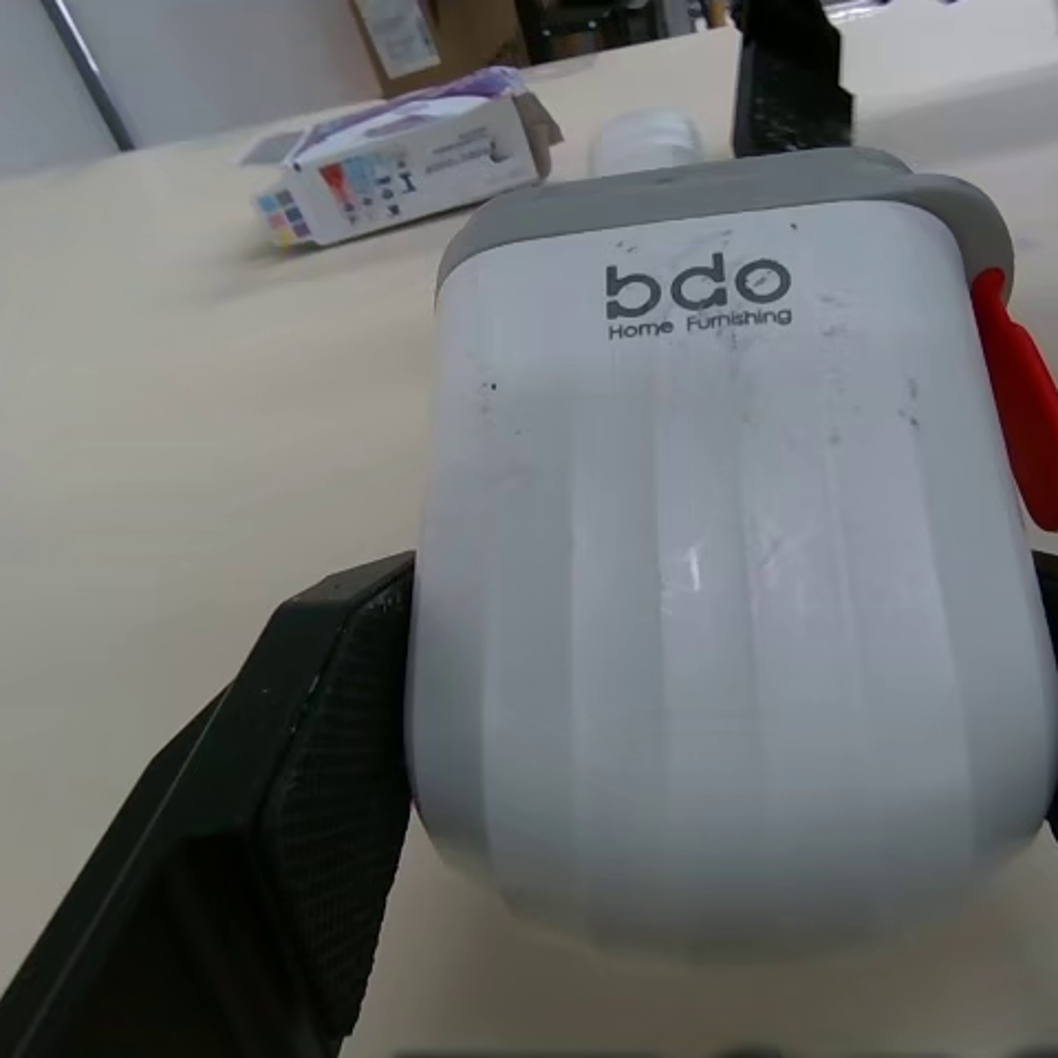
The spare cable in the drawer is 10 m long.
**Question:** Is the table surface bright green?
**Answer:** No, the table surface is a pale cream colour.

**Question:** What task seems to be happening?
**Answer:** Gripping and moving a white container.

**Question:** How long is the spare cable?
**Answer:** 10 m

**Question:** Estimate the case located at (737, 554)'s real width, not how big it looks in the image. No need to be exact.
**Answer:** About 6 centimeters

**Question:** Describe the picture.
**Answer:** A black gripper holds a white container with a grey top and a red clip above a pale table, with a printed box and a few other items behind it.

